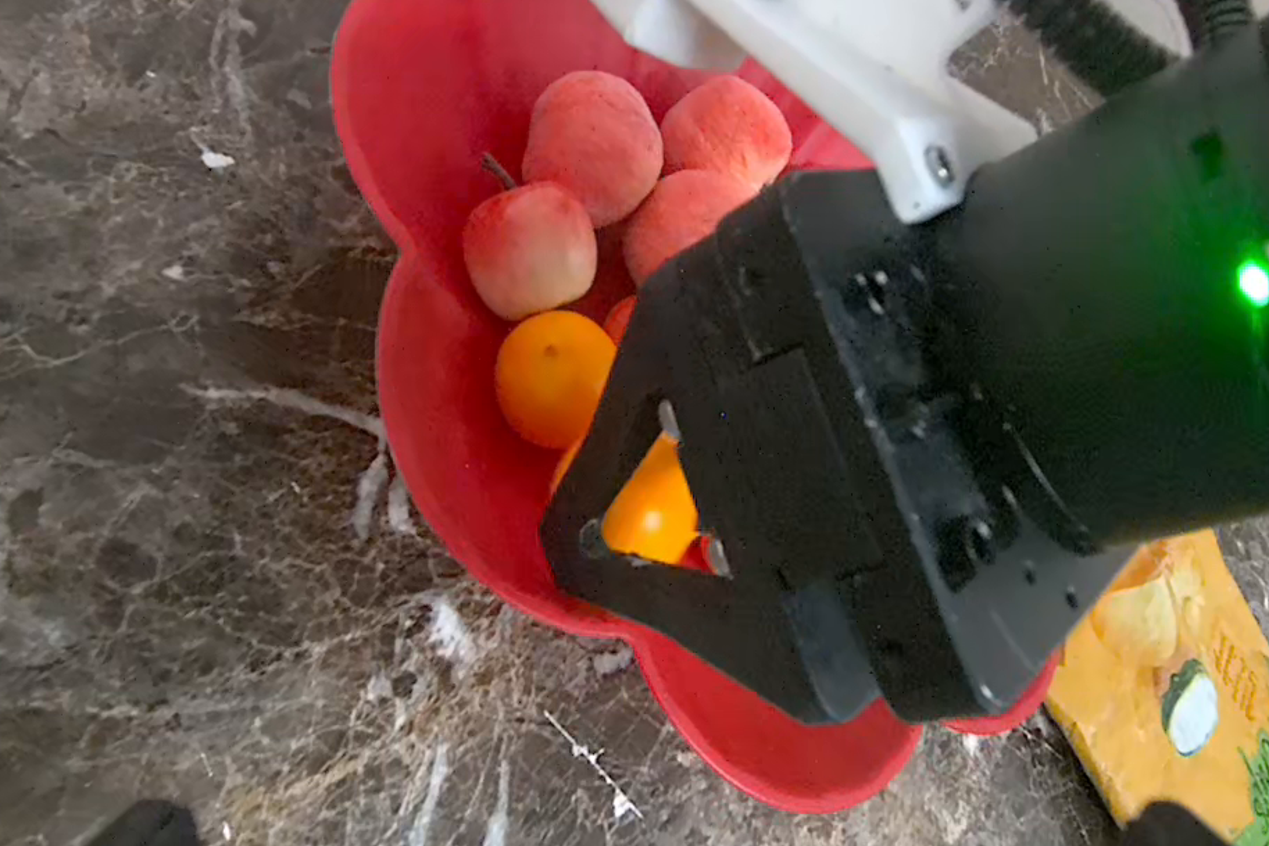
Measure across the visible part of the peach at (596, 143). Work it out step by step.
True size ≈ 3.9 cm
Edge pixels: (535, 102), (655, 183)
Apparent size = √((655 − 535)² + (183 − 102)²) = 145 px
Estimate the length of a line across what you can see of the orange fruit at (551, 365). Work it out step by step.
True size ≈ 3.2 cm
Edge pixels: (526, 439), (571, 311)
Apparent size = √((571 − 526)² + (439 − 311)²) = 136 px
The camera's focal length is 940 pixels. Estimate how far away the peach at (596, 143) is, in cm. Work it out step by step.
Distance from the camera = focal length × true size / apparent size = 940 × 3.9 / 145 = 25.3 cm
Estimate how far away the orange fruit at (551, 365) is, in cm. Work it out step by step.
Distance from the camera = focal length × true size / apparent size = 940 × 3.2 / 136 = 22.1 cm
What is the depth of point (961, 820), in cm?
29.0
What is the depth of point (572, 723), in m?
0.23
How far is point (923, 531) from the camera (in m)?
0.11
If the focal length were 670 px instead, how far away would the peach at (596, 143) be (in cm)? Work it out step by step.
Distance from the camera = focal length × true size / apparent size = 670 × 3.9 / 145 = 18.0 cm
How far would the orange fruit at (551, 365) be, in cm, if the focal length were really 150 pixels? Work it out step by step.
Distance from the camera = focal length × true size / apparent size = 150 × 3.2 / 136 = 3.5 cm
